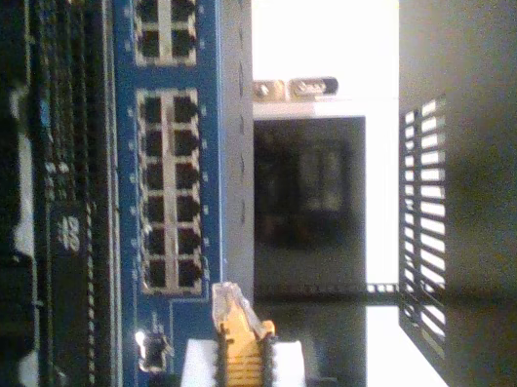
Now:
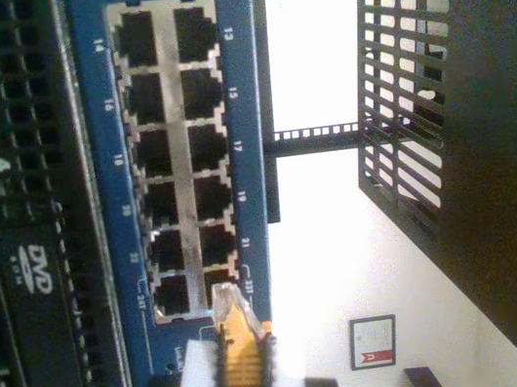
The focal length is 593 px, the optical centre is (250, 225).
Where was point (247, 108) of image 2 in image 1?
[211, 153]
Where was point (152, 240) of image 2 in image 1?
[146, 232]
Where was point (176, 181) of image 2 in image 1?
[165, 195]
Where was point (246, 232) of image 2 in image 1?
[207, 234]
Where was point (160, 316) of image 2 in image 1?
[145, 287]
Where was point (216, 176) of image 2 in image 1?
[190, 196]
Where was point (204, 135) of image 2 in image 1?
[185, 168]
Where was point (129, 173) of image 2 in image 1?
[137, 188]
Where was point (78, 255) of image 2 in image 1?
[97, 227]
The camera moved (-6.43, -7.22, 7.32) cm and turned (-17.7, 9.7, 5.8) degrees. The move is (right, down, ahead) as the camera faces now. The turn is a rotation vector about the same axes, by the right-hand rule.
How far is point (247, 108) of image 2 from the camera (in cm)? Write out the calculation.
In image 1: (211, 153)
Lens distortion: small
Corrected for the turn = (211, 153) rotated by (17.7, -9.7, -5.8) degrees = (81, -41)
Parallax in x = 81 - 247 = -166 px
Pixels from centre = 81 - 250 = -169 px
Depth = (focal length · move right - pixels from centre · move ahead) / parallax = (593 · (-6.43) - (-169) · 7.32) / (-166) = (-3812.99 - (-1237.08)) / (-166) = -2575.91 / (-166) = 15.5 cm
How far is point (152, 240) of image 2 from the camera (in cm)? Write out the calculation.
In image 1: (146, 232)
Lens distortion: small
Corrected for the turn = (146, 232) rotated by (17.7, -9.7, -5.8) degrees = (22, 56)
Parallax in y = 56 - 240 = -184 px
Pixels from centre = 56 - 225 = -169 px
Depth = (focal length · move down - pixels from centre · move ahead) / parallax = (593 · (-7.22) - (-169) · 7.32) / (-184) = (-4281.46 - (-1237.08)) / (-184) = -3044.38 / (-184) = 16.5 cm
